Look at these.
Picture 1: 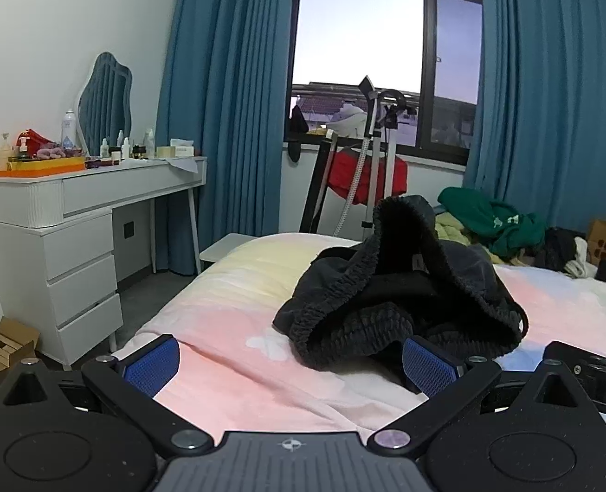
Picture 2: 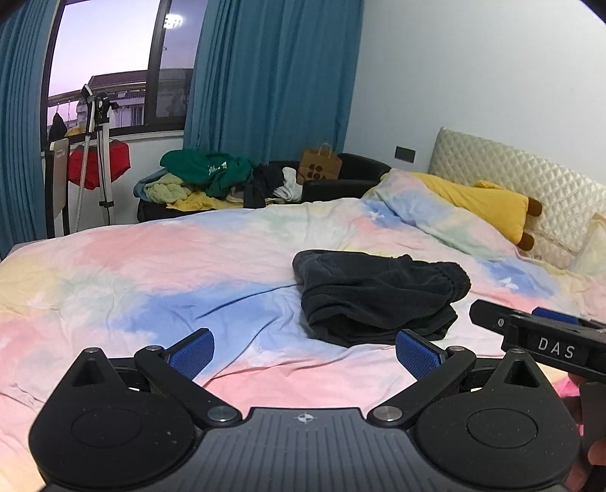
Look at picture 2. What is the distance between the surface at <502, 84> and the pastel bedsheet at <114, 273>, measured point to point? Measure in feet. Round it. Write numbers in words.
Seven feet.
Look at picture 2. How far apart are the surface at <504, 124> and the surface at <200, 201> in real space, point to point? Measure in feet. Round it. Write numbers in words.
Six feet.
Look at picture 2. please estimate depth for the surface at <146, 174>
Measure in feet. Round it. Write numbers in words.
Six feet.
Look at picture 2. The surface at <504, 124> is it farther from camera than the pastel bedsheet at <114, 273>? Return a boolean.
True
